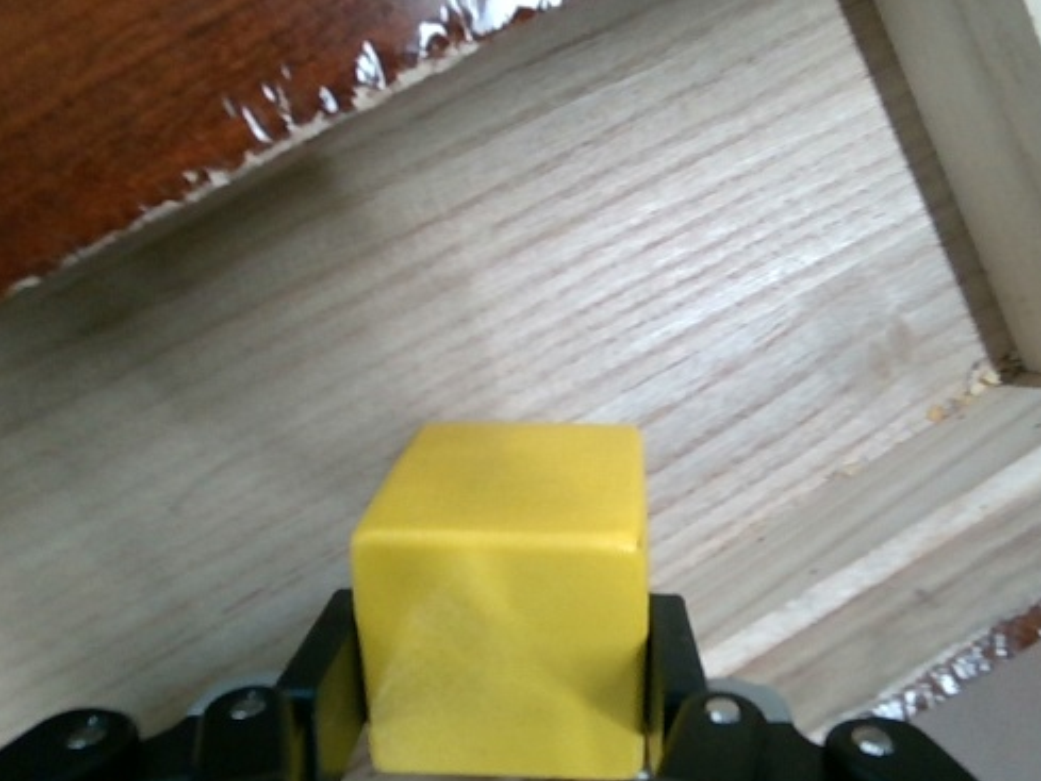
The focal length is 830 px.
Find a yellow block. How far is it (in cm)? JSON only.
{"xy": [503, 533], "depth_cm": 13.5}
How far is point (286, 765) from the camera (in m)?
0.103
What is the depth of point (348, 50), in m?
0.123
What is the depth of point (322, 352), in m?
0.211
